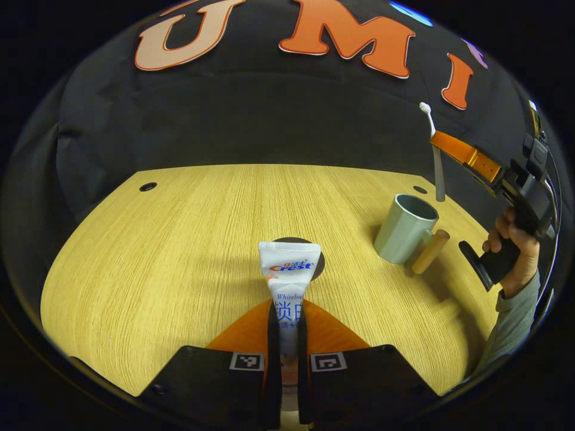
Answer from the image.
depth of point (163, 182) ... 48.2 centimeters
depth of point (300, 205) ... 42.5 centimeters
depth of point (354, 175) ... 60.8 centimeters
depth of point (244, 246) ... 30.3 centimeters
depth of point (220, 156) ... 59.3 centimeters
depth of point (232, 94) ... 42.8 centimeters
